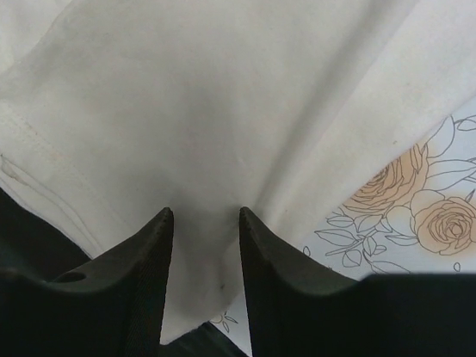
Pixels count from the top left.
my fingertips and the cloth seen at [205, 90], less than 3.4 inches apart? yes
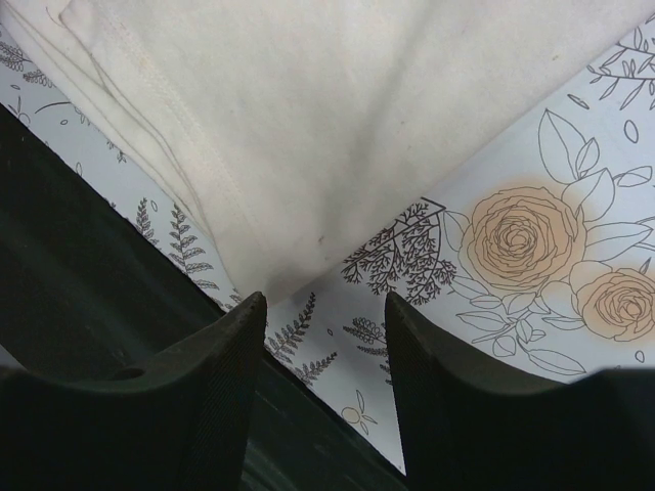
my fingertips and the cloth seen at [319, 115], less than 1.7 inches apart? no
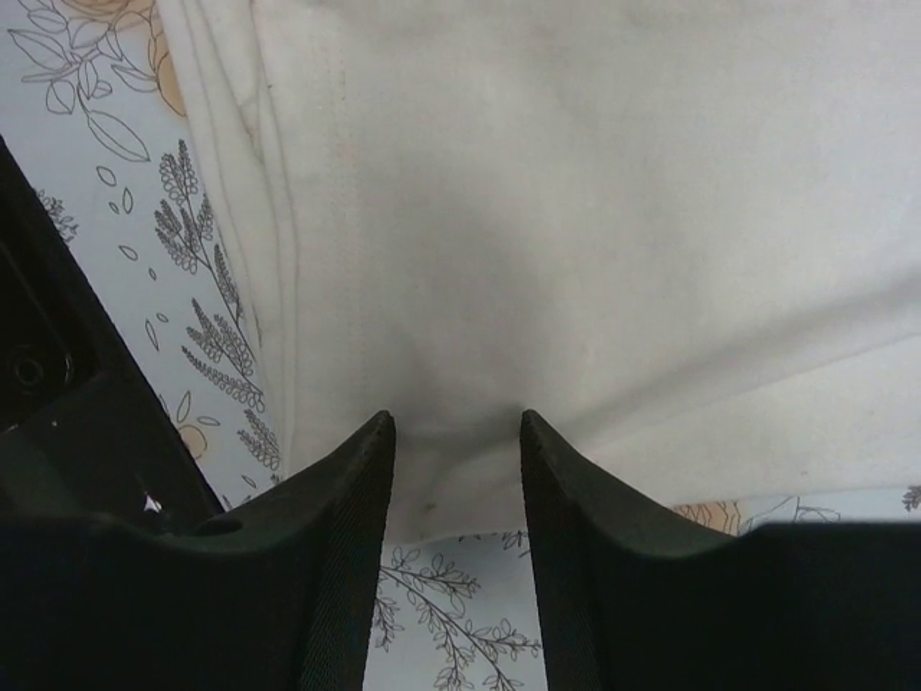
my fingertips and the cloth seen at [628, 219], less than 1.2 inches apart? no
